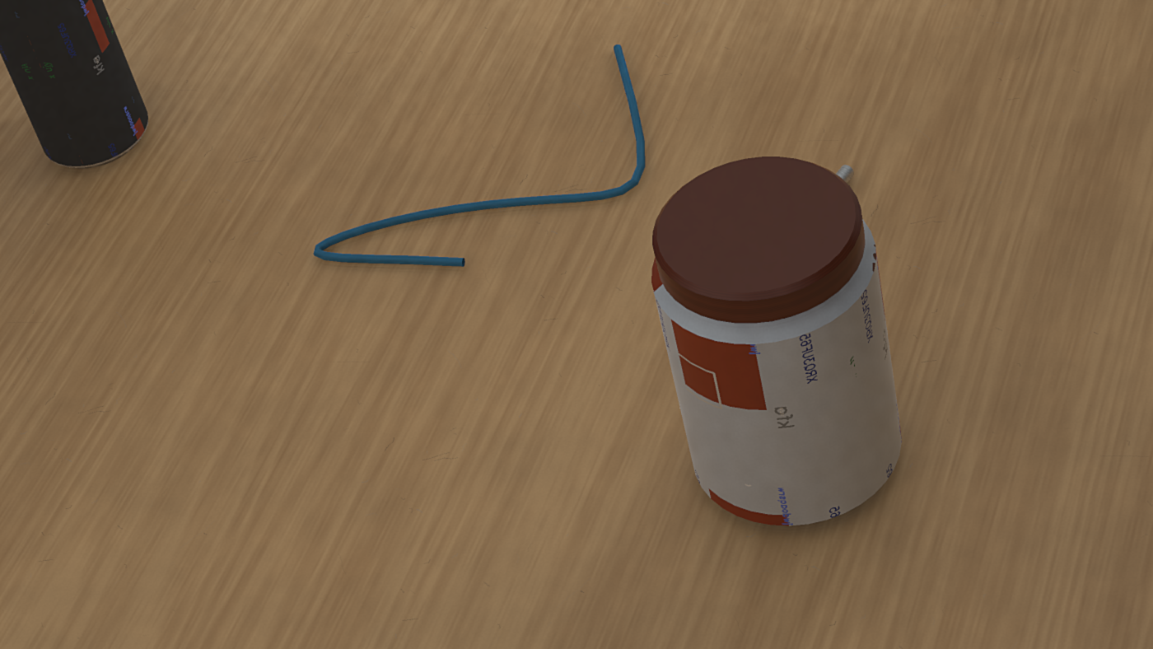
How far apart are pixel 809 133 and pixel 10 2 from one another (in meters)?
0.363

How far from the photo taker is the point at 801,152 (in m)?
1.064

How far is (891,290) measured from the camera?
0.993m

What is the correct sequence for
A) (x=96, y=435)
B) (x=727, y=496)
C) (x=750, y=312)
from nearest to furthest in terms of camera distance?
1. (x=750, y=312)
2. (x=727, y=496)
3. (x=96, y=435)

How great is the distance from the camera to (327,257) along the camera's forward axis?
106.9 cm

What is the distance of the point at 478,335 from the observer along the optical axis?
40.13 inches

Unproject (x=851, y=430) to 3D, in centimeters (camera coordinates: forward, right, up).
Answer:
(87.9, 10.1, -3.9)

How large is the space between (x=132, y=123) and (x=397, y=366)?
22.1 centimetres

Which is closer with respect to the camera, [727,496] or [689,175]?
[727,496]

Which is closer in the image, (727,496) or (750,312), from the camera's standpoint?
(750,312)

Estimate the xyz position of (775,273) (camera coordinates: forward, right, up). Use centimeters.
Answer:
(83.2, 6.9, 1.8)

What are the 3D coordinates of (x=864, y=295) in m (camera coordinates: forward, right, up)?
(0.848, 0.101, 0.010)

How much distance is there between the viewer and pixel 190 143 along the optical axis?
3.780 ft

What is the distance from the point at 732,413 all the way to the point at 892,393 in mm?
70

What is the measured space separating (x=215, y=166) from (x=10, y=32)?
0.113m

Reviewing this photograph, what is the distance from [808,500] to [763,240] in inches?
4.29

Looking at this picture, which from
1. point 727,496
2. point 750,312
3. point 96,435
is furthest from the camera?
point 96,435

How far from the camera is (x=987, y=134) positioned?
1050mm

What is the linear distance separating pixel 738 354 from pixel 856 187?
0.220 m

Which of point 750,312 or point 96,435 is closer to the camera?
point 750,312

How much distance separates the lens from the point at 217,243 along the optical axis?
3.593 feet

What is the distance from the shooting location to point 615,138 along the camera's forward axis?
109.5 centimetres

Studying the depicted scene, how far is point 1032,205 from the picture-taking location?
101.3cm
